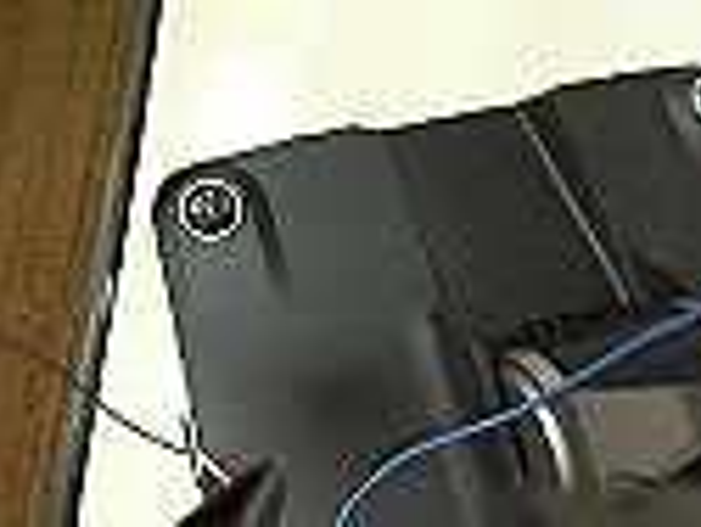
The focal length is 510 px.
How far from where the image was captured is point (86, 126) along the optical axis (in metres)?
0.72

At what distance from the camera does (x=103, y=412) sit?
0.62m

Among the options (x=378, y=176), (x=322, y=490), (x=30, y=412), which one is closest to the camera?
(x=322, y=490)

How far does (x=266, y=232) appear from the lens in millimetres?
442

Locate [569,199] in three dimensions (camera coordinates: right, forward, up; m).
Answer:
(0.231, 0.534, 0.068)

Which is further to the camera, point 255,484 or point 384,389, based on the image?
point 384,389

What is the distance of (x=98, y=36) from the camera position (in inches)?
29.50

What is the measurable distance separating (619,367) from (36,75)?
80.8 cm

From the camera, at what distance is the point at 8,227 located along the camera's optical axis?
68.1cm

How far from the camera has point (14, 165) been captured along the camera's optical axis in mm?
700

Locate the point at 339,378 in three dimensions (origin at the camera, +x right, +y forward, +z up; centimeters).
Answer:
(-0.9, 41.3, -9.3)

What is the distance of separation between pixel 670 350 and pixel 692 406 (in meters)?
0.10

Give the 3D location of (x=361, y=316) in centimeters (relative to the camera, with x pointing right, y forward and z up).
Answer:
(1.0, 42.8, -4.5)

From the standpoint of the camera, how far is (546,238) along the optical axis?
20.41 inches

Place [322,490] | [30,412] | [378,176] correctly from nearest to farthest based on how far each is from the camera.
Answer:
1. [322,490]
2. [378,176]
3. [30,412]

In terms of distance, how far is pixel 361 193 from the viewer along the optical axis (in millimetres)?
462

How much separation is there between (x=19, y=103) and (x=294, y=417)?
0.63 metres

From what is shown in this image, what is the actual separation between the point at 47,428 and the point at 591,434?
0.62m

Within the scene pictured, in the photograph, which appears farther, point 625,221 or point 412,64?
point 412,64

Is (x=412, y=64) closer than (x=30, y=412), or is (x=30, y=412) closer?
(x=30, y=412)

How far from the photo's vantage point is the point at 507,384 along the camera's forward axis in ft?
1.27

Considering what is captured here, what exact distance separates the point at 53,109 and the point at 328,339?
22.52 inches

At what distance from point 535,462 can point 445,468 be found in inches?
2.86
